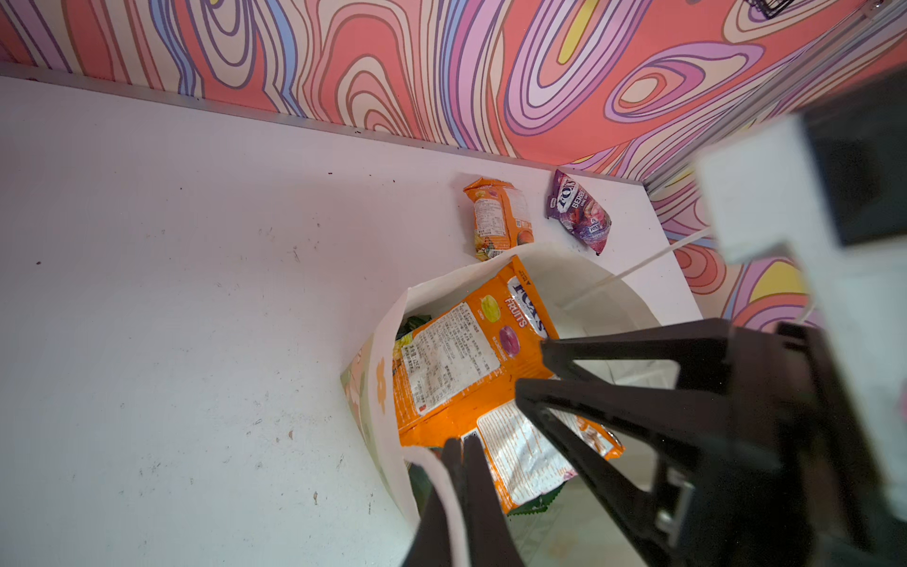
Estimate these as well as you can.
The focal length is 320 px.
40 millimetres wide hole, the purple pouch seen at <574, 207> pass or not No.
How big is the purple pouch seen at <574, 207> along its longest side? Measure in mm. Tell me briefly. It measures roughly 136 millimetres.
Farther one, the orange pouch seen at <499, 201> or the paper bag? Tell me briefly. The orange pouch is more distant.
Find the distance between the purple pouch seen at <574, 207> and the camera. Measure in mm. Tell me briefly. Around 627 millimetres.
